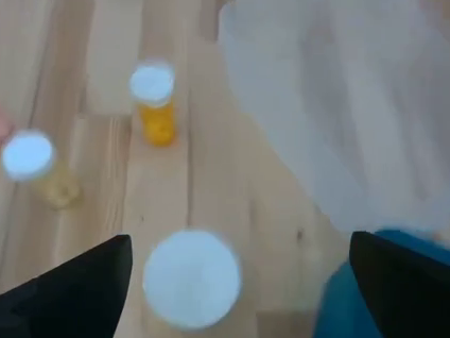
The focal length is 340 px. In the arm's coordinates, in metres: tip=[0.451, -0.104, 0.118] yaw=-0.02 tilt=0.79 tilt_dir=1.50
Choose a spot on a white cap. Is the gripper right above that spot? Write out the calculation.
White cap: pixel (191, 269)
Where the gripper would land: (224, 280)
Error right in the image: about -0.015 m
Error up in the image: about 0.005 m
Image right, in the arm's axes = (cos(yaw), sin(yaw)) = (cos(-0.02), sin(-0.02)) = (1.000, -0.020)
Image up, in the arm's axes = (-sin(yaw), cos(yaw)) = (0.020, 1.000)
Move = error right * image right + error up * image up = -0.015 * (1.000, -0.020) + 0.005 * (0.020, 1.000) = (-0.015, 0.005) m
Goal = tip + move = (0.451, -0.104) + (-0.015, 0.005) = (0.436, -0.099) m
Distance to move = sqrt((-0.015)^2 + 0.005^2) = 0.016 m
Lined up (within 0.02 m)? 0.016 < 0.02, so yes
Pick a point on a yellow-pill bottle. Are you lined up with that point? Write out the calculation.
Yellow-pill bottle: pixel (152, 82)
Where the gripper would land: (224, 280)
Error right in the image: about -0.040 m
Error up in the image: about 0.117 m
Image right, in the arm's axes = (cos(yaw), sin(yaw)) = (cos(-0.02), sin(-0.02)) = (1.000, -0.020)
Image up, in the arm's axes = (-sin(yaw), cos(yaw)) = (0.020, 1.000)
Move = error right * image right + error up * image up = -0.040 * (1.000, -0.020) + 0.117 * (0.020, 1.000) = (-0.038, 0.118) m
Goal = tip + move = (0.451, -0.104) + (-0.038, 0.118) = (0.413, 0.014) m
Distance to move = sqrt((-0.038)^2 + 0.118^2) = 0.124 m
Lined up (within 0.02 m)? 0.124 >= 0.02, so no
